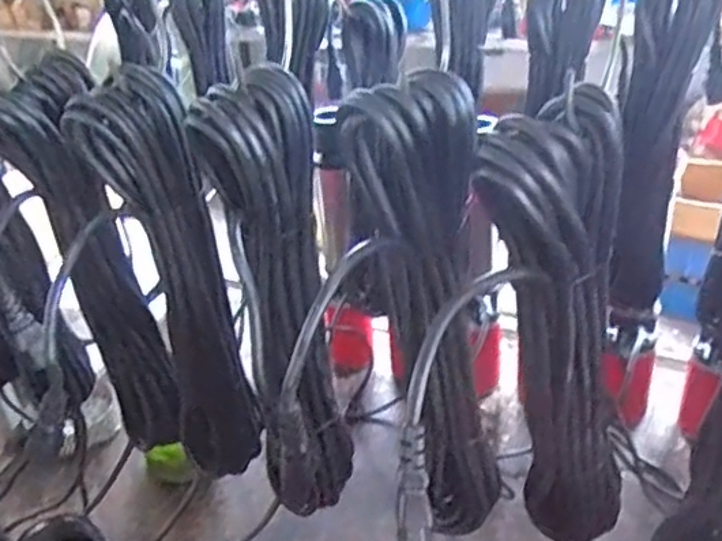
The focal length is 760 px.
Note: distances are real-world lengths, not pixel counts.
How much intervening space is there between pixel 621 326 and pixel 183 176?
72.3 cm

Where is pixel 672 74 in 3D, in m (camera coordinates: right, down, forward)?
(0.285, -0.180, 0.695)

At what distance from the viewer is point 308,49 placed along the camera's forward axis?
33.41 inches

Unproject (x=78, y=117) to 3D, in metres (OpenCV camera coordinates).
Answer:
(-0.182, -0.098, 0.488)

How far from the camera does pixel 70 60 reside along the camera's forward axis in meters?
0.532

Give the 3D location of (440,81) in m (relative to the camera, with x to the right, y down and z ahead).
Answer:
(0.044, -0.104, 0.417)

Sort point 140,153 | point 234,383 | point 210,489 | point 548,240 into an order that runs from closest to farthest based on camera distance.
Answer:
point 548,240, point 140,153, point 234,383, point 210,489

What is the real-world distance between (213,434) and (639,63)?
1.678 ft

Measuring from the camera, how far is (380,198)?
433 mm

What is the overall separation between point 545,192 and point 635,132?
1.323 feet

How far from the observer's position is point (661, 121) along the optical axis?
714 mm

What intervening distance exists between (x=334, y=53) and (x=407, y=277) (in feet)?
1.626

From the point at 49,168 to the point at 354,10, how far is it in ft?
1.176

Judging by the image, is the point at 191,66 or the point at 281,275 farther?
the point at 191,66

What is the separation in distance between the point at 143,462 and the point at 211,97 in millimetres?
792

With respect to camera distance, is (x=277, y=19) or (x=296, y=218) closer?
(x=296, y=218)

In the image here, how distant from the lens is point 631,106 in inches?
28.26

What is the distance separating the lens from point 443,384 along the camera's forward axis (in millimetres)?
511

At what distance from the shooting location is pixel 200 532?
1.034m

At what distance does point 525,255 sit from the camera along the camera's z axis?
41.3cm

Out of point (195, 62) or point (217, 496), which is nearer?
point (195, 62)

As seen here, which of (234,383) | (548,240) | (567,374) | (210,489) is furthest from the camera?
(210,489)

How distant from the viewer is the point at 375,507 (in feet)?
3.331
